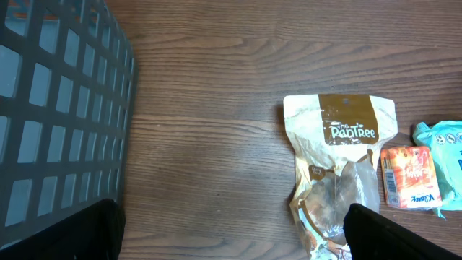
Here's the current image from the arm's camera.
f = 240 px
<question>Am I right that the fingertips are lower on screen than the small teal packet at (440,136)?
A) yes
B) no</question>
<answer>A) yes</answer>
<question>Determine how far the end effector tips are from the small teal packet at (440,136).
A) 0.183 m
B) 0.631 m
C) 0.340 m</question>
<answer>C) 0.340 m</answer>
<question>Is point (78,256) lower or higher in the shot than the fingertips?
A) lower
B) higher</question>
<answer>A) lower</answer>
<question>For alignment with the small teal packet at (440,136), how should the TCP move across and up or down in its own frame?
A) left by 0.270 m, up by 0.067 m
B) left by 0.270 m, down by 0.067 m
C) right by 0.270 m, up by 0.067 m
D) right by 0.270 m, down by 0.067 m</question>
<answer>D) right by 0.270 m, down by 0.067 m</answer>
